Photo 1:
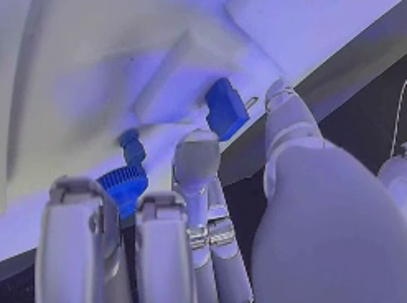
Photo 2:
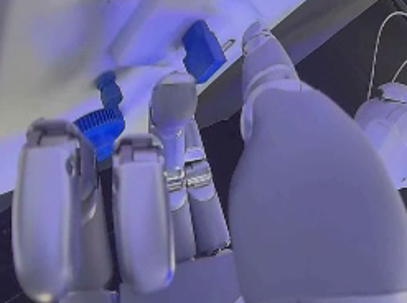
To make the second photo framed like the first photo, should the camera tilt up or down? up
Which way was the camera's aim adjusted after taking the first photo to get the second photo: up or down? down
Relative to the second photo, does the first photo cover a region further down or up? up
